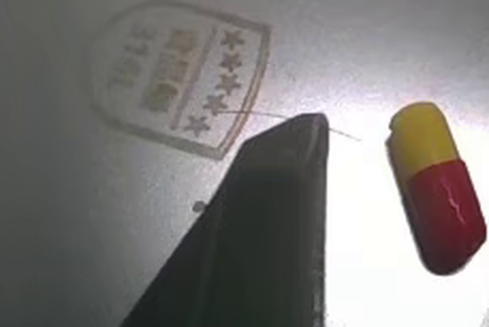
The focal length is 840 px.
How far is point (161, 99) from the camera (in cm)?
10.5
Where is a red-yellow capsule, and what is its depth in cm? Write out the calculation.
Location: (445, 221)
Edges: (409, 105), (462, 265)
Apparent size = sqrt((462 - 409)^2 + (265 - 105)^2) = 169 px
Physical size: about 2.0 cm
Distance from the camera = focal length * physical size / apparent size = 840 * 2.0 / 169 = 9.9 cm
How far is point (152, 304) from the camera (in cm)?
6.7
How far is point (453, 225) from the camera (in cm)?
9.6
